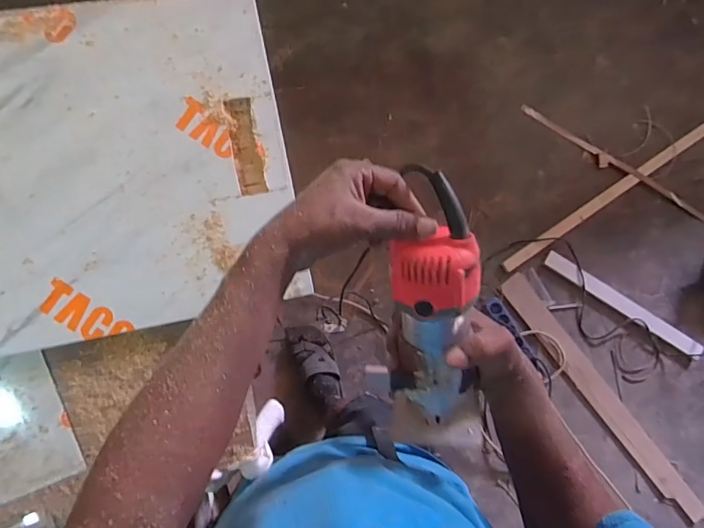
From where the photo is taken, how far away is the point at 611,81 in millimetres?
1699

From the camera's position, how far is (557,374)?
156.8cm

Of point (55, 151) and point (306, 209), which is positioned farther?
point (55, 151)

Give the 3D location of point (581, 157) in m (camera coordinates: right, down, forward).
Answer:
(0.784, -0.361, 1.661)

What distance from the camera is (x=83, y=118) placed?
0.58 m

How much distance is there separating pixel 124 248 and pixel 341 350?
957 millimetres

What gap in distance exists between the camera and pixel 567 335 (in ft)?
5.19

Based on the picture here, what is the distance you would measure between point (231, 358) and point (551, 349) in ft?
4.79

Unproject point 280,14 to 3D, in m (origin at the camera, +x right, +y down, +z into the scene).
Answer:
(-0.225, -0.776, 1.511)

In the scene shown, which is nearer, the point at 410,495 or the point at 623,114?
the point at 410,495

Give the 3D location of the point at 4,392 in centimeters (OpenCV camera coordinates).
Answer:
(-42.2, 15.6, 55.4)

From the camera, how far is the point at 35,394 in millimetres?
561

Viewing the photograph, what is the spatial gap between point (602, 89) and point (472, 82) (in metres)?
0.51

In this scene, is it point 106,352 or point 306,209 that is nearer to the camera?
point 306,209

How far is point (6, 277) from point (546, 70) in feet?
5.68

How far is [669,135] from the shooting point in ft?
5.63

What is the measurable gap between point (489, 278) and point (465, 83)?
633mm

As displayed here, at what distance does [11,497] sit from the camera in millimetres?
545

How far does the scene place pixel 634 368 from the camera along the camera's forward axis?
5.323ft

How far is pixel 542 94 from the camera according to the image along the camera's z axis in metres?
1.74

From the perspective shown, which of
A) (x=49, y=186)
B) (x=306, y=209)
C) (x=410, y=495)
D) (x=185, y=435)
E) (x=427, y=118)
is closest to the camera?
(x=185, y=435)

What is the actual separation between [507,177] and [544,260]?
29.6cm

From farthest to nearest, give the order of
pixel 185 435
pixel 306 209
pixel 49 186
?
1. pixel 49 186
2. pixel 306 209
3. pixel 185 435
